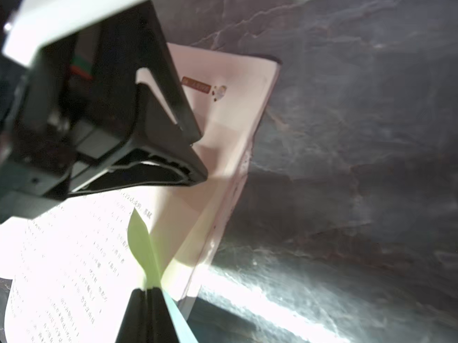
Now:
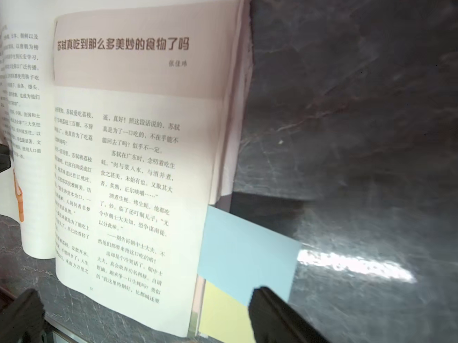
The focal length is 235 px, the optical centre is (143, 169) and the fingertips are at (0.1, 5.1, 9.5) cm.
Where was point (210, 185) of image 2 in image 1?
[180, 284]
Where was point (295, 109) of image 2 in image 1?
[277, 237]
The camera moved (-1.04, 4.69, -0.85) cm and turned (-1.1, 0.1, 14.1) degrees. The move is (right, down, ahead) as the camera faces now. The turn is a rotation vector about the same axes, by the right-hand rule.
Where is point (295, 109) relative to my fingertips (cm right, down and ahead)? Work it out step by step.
Same point in image 1: (277, 237)
Lens distortion: small, but non-square pixels can throw off triangulation
Estimated depth ≈ 13.9 cm
Right of the camera ≈ 9.0 cm
Down from the camera ≈ -3.3 cm
From the fingertips = (right, down, depth) − fingertips = (9.0, -3.3, 13.9) − (0.1, 5.1, 9.5) = (8.9, -8.4, 4.4) cm
If I closed now, would that point be between the fingertips? no
